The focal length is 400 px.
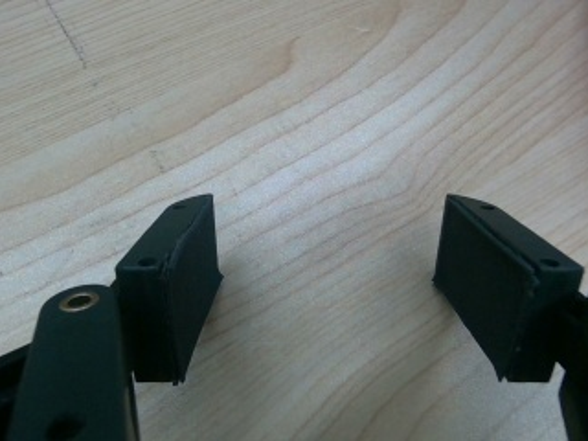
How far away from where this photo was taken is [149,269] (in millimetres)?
66

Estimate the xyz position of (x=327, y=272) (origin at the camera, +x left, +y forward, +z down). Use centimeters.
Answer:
(-1.0, 11.1, 1.5)

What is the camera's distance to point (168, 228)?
80mm

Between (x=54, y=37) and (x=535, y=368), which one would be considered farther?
(x=54, y=37)

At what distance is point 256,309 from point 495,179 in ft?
0.278

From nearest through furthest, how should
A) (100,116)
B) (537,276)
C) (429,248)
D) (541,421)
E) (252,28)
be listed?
(537,276)
(541,421)
(429,248)
(100,116)
(252,28)

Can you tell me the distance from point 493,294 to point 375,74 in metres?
0.099

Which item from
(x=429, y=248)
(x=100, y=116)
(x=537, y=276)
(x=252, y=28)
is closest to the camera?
(x=537, y=276)

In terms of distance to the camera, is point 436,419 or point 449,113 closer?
point 436,419

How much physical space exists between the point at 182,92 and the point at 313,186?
0.060m

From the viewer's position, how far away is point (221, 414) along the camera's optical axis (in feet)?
0.309

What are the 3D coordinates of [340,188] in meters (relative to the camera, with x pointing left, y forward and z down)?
(-0.015, 0.124, -0.010)

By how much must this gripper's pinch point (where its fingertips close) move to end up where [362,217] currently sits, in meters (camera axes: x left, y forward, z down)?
(-0.010, 0.006, -0.008)

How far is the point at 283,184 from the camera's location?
0.407 ft

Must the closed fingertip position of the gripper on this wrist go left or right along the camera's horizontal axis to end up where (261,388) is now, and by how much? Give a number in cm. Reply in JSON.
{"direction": "left", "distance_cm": 1.9}

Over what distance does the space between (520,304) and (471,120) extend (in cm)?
8.7

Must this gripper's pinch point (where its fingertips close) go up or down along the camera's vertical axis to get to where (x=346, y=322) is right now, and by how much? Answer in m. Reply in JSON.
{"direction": "down", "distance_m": 0.019}

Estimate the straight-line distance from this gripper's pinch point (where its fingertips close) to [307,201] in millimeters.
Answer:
17

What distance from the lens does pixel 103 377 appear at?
52 millimetres

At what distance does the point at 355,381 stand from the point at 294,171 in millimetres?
64

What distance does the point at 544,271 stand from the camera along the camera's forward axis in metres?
0.064

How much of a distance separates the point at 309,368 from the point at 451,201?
0.053m

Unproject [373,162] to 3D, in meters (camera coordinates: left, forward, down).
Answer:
(-0.026, 0.128, -0.019)

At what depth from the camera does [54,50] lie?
0.152m

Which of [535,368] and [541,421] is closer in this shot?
[535,368]

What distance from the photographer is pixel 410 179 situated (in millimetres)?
125

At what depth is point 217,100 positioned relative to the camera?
0.459ft
